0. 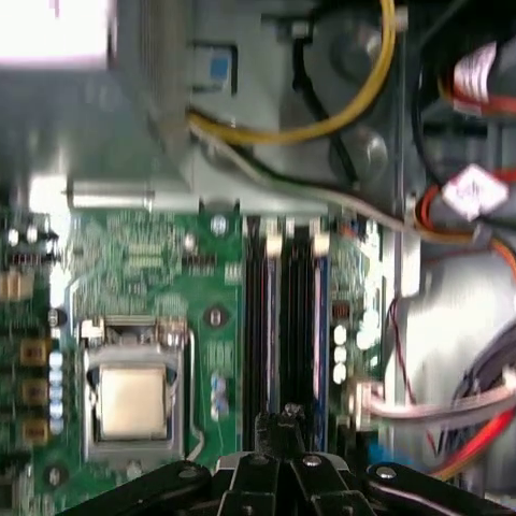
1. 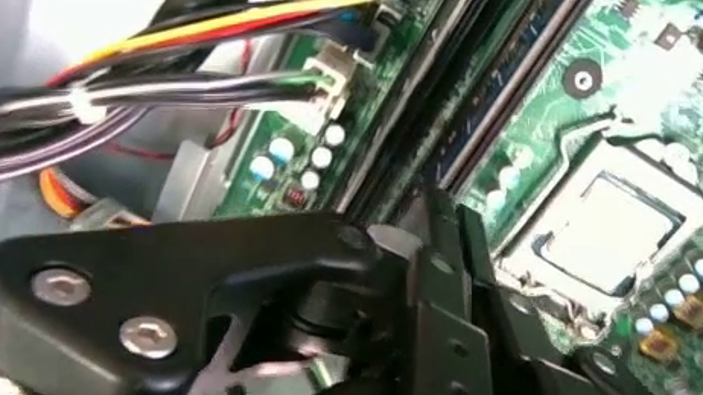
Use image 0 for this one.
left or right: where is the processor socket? left
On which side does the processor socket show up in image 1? right
